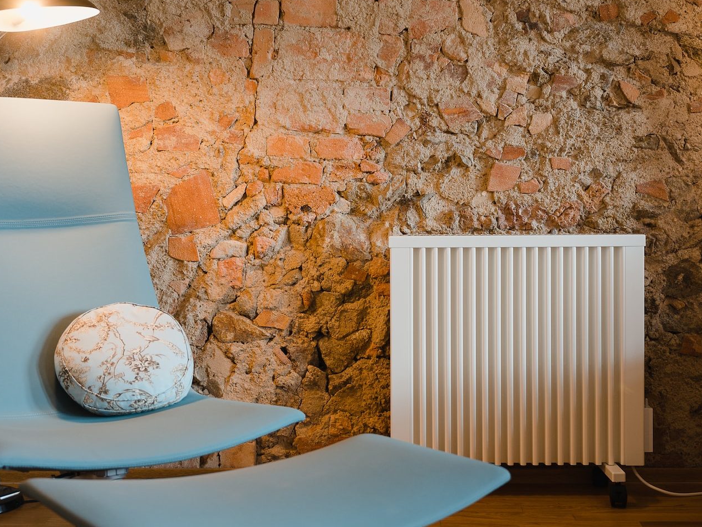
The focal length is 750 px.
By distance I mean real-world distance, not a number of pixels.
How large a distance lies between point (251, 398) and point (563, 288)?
34.0 inches

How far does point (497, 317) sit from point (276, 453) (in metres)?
0.70

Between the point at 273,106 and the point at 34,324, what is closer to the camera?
the point at 34,324

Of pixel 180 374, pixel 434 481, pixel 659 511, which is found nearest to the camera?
pixel 434 481

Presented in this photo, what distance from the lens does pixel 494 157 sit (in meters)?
2.03

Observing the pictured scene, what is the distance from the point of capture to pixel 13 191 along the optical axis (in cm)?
147

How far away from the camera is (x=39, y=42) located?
6.51ft

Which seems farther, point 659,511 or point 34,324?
point 659,511

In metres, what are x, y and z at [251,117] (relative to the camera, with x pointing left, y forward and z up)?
(0.27, 2.01, 0.39)

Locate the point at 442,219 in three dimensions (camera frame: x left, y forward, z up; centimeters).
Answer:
(-25, 204, 12)

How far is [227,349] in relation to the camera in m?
2.02

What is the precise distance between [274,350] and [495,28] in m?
1.05

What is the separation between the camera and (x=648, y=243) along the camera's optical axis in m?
2.02

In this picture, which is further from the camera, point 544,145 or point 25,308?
point 544,145

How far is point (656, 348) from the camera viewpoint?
6.64 feet

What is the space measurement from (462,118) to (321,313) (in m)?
0.65

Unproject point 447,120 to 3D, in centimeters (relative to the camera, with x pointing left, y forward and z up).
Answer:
(-26, 202, 38)

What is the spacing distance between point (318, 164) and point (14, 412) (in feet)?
3.37

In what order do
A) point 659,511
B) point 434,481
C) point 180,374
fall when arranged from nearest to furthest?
point 434,481
point 180,374
point 659,511

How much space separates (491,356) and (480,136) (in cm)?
59

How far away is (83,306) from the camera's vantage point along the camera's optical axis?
1.48 m

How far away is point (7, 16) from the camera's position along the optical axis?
5.64 feet

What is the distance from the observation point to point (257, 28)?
1998mm
